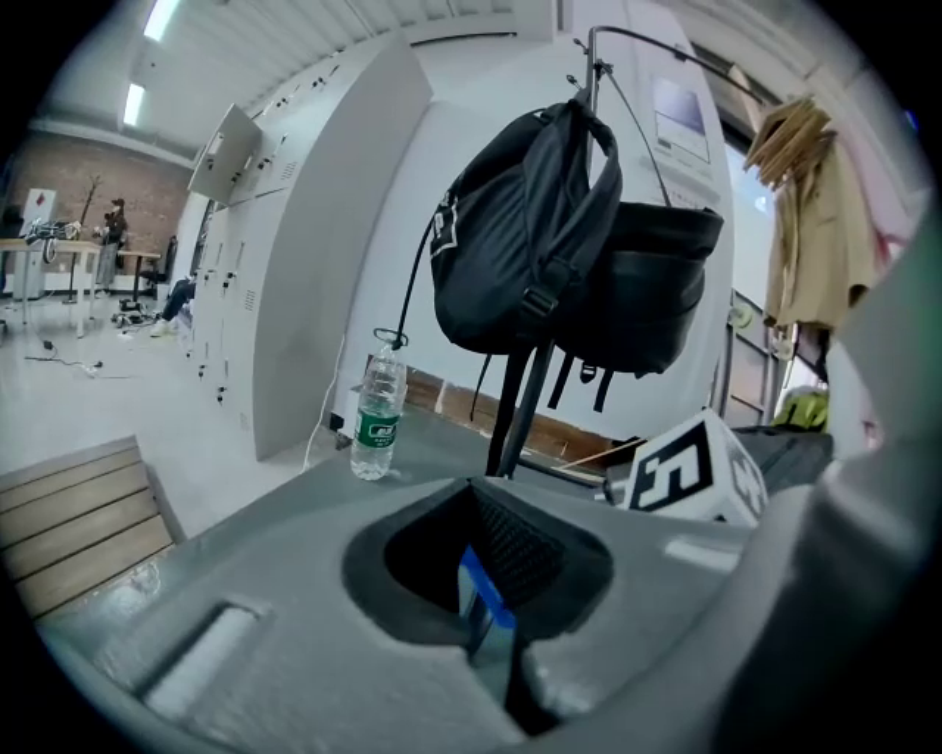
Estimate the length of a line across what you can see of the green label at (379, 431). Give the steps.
Physical span ≈ 7.7 cm
Opposite edges: (357, 428), (395, 434)
Apparent span = √((395 − 357)² + (434 − 428)²) = 38 px
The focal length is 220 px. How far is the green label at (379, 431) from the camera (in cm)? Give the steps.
Depth = focal length × physical span ÷ apparent span = 220 × 7.7 ÷ 38 = 44.6 cm
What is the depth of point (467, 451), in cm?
70.2
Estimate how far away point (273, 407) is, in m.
0.656
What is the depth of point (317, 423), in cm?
90.1
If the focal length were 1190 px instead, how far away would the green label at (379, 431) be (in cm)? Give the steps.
Depth = focal length × physical span ÷ apparent span = 1190 × 7.7 ÷ 38 = 241.1 cm
